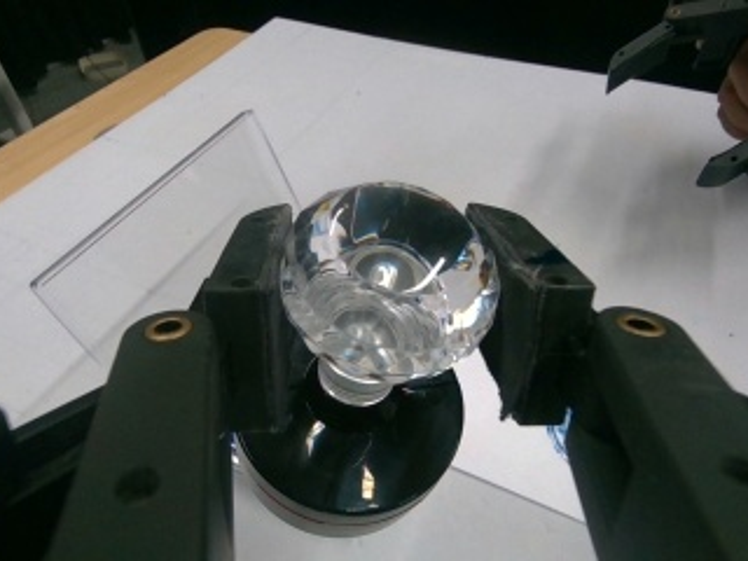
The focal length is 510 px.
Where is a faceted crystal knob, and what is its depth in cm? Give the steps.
Location: (389, 274)
Opposite edges: (296, 325), (477, 237)
Apparent span = sqrt((477 - 296)**2 + (325 - 237)**2) = 201 px
True span ~ 3.9 cm
Depth = focal length * true span / apparent span = 510 * 3.9 / 201 = 9.9 cm
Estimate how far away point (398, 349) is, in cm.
8.9
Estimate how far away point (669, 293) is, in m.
0.293
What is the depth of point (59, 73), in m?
1.909
